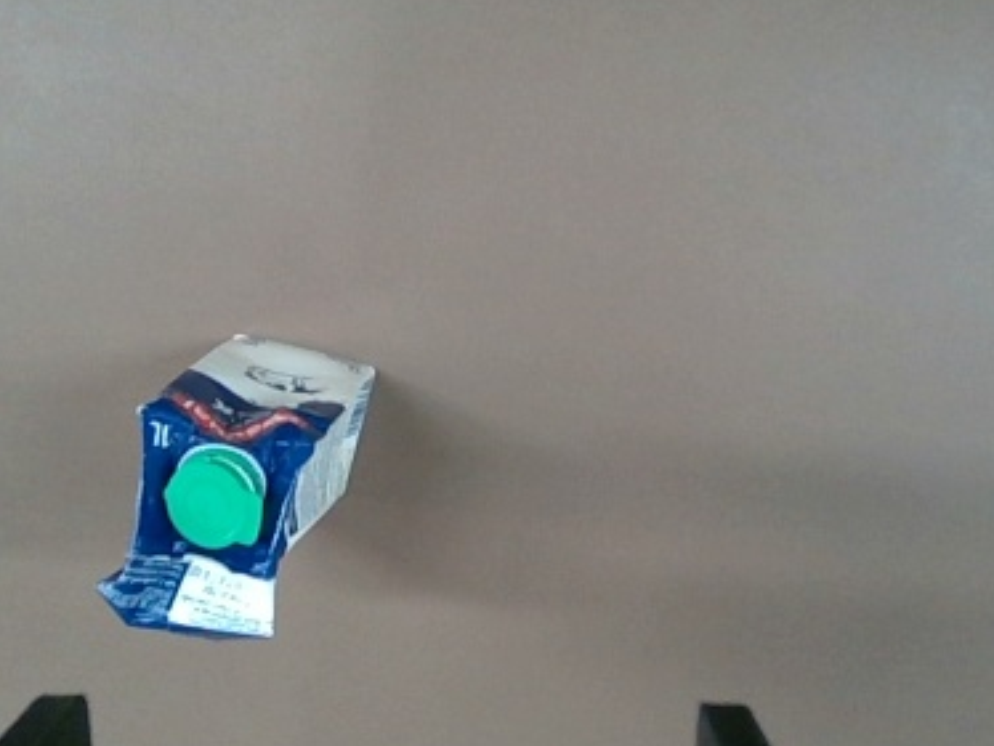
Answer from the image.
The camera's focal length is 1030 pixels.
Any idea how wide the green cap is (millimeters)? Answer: 35
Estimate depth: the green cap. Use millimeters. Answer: 343
